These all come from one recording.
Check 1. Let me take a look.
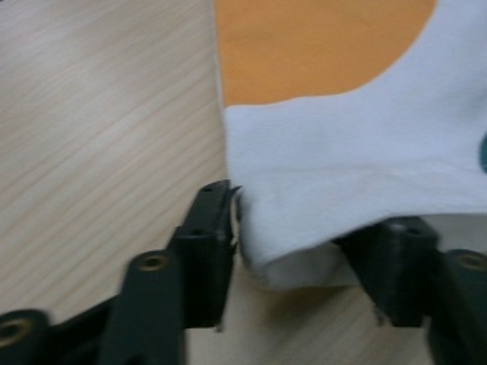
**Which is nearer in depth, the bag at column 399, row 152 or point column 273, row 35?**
Between the bag at column 399, row 152 and point column 273, row 35, the one more in the foreground is the bag at column 399, row 152.

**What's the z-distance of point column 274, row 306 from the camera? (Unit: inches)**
The picture puts point column 274, row 306 at a depth of 4.4 in.

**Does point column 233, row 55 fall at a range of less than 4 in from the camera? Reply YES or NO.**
NO

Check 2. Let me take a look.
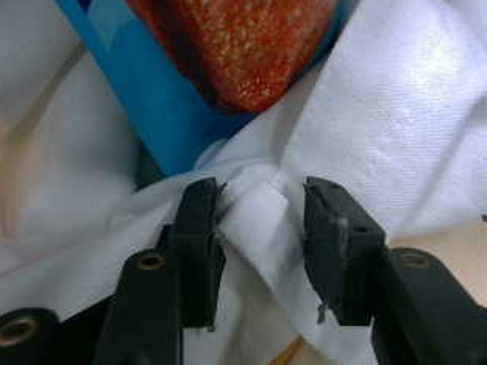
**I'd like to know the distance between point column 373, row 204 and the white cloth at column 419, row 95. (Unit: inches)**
Straight-line distance, point column 373, row 204 to the white cloth at column 419, row 95: 1.3 in.

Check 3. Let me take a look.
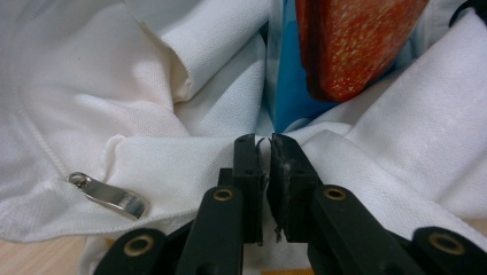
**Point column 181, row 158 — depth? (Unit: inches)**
The distance from the camera to point column 181, row 158 is 4.7 in.

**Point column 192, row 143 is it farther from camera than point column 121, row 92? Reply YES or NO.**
NO

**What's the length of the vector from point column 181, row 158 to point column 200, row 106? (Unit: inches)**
Point column 181, row 158 and point column 200, row 106 sit about 2.4 in from each other.

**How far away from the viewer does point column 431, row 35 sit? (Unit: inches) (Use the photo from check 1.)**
The picture puts point column 431, row 35 at a depth of 6.2 in.

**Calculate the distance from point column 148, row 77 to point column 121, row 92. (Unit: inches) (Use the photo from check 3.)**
The vector from point column 148, row 77 to point column 121, row 92 has a length of 0.9 in.

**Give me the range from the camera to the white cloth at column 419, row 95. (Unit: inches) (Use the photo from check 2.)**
The white cloth at column 419, row 95 is at a depth of 3.6 in.

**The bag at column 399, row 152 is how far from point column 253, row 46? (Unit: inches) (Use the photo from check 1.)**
The vector from point column 253, row 46 to the bag at column 399, row 152 has a length of 4.1 in.

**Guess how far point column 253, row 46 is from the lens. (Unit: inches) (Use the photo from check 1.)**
Point column 253, row 46 appears at a camera distance of 7.2 in.

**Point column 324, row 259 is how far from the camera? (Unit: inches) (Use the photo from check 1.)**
The range from the camera to point column 324, row 259 is 3.7 in.

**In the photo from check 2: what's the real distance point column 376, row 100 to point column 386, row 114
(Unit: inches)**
The distance of point column 376, row 100 from point column 386, row 114 is about 0.2 in.

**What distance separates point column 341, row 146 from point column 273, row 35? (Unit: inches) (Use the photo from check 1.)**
Point column 341, row 146 and point column 273, row 35 sit about 3.6 in from each other.

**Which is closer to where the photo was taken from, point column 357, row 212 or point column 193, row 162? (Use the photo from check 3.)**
Of point column 357, row 212 and point column 193, row 162, the lower depth value goes to point column 357, row 212.

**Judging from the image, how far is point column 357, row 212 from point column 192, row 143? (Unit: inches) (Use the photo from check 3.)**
A straight line from point column 357, row 212 to point column 192, row 143 would be 3.3 in long.

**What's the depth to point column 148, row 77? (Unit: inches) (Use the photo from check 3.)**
From the lens, point column 148, row 77 is about 6.7 in away.

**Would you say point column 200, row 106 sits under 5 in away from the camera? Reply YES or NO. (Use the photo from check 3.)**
NO

